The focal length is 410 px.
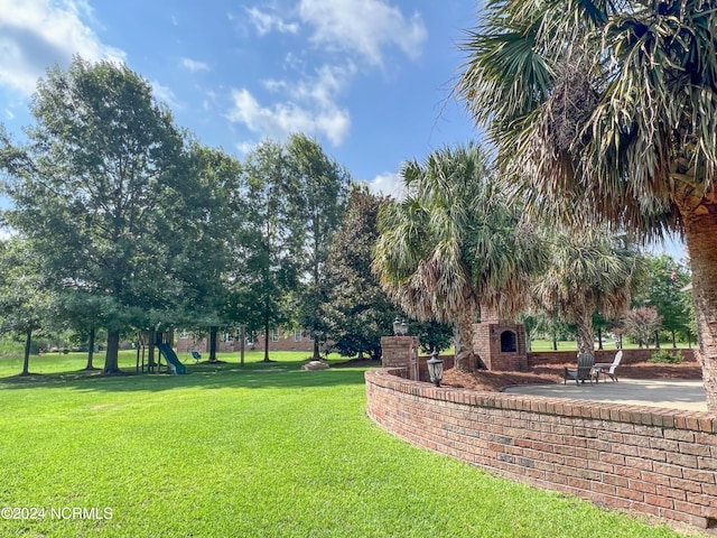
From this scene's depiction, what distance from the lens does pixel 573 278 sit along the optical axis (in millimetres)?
14258

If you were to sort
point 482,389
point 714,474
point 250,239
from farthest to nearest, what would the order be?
point 250,239 > point 482,389 > point 714,474

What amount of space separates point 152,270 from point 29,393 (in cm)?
751

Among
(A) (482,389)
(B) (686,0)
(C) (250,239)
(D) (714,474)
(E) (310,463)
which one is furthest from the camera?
(C) (250,239)

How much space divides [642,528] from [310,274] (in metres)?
24.9

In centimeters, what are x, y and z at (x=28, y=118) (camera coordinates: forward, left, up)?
(1920, 1538, 702)

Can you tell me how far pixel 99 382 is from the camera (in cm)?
1546

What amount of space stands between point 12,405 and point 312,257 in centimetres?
1859

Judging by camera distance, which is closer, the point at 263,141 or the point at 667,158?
the point at 667,158

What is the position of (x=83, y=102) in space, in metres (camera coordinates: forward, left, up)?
(19.19, 12.81, 7.75)

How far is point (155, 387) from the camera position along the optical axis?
13414mm

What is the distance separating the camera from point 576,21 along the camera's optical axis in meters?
3.99

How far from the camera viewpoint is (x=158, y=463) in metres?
4.81

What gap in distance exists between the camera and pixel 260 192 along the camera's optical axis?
27.7 meters

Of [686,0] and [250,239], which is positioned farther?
[250,239]

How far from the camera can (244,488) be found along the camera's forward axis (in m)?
4.00

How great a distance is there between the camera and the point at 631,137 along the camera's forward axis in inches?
151

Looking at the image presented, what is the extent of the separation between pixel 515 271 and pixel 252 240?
19.4 metres

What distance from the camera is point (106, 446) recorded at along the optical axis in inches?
223

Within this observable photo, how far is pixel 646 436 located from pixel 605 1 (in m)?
4.16

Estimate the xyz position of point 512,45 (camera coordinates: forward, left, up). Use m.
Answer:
(5.00, -1.87, 2.71)

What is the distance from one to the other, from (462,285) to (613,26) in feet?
20.8

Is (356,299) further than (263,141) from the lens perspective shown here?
No
